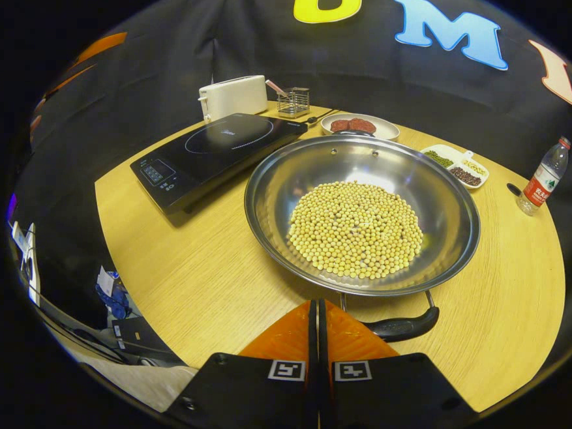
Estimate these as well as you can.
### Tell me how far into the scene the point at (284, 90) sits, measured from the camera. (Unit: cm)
56.2 cm

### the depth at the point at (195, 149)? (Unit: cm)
37.3 cm

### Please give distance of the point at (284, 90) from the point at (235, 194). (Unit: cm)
46.8 cm

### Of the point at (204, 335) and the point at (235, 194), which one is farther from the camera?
the point at (235, 194)

